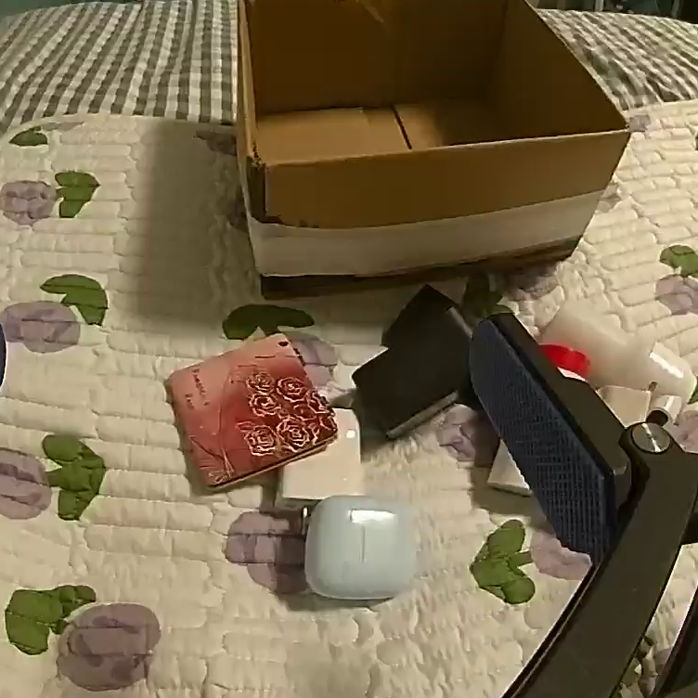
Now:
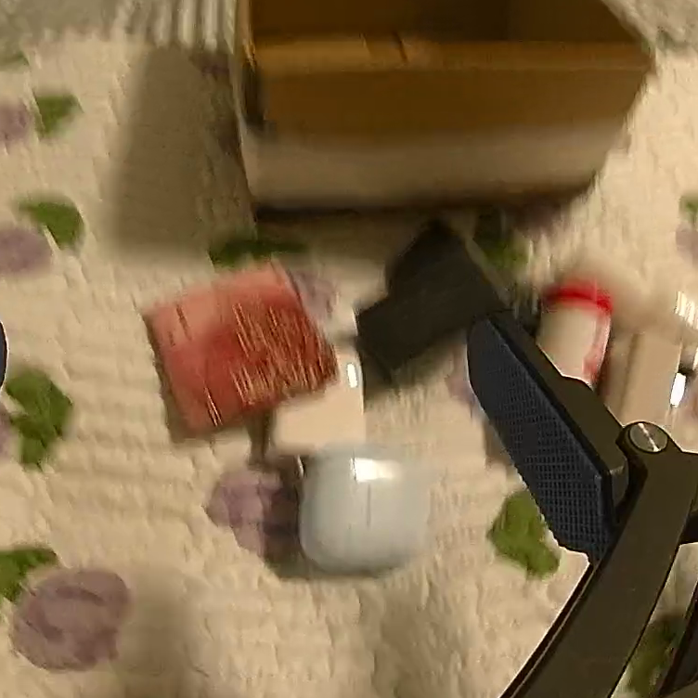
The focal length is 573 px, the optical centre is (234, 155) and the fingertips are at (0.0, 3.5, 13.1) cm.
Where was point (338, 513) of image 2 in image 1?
[338, 551]
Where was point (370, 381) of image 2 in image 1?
[367, 437]
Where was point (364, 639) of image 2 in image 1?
[361, 658]
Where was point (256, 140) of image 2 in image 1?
[261, 225]
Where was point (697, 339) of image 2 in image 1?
[670, 385]
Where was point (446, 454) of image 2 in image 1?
[435, 498]
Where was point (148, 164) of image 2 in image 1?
[163, 239]
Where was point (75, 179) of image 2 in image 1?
[97, 255]
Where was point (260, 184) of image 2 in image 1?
[266, 261]
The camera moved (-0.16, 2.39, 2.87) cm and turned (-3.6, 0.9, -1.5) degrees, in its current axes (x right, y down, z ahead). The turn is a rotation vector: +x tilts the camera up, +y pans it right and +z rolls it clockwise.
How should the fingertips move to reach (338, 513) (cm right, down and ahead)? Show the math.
In image 1: (338, 551)
Lens distortion: too large to triangulate
Estimated depth ≈ 17.0 cm
Right of the camera ≈ 3.7 cm
Down from the camera ≈ 12.6 cm
Offset = (right, down, depth) − fingertips = (3.7, 12.6, 17.0) − (0.0, 3.5, 13.1) = (3.7, 9.1, 3.9) cm
Between the fingers? no
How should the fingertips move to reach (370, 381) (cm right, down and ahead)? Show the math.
In image 1: (367, 437)
Lens distortion: too large to triangulate
Estimated depth ≈ 24.2 cm
Right of the camera ≈ 6.2 cm
Down from the camera ≈ 10.3 cm
Offset = (right, down, depth) − fingertips = (6.2, 10.3, 24.2) − (0.0, 3.5, 13.1) = (6.2, 6.8, 11.1) cm
Between the fingers? no
